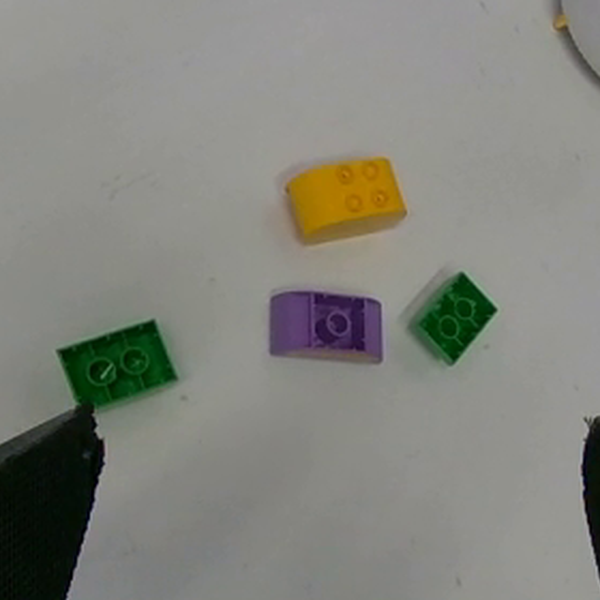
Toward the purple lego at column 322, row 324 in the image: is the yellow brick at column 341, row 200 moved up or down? down
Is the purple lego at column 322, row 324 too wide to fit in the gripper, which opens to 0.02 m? Yep.
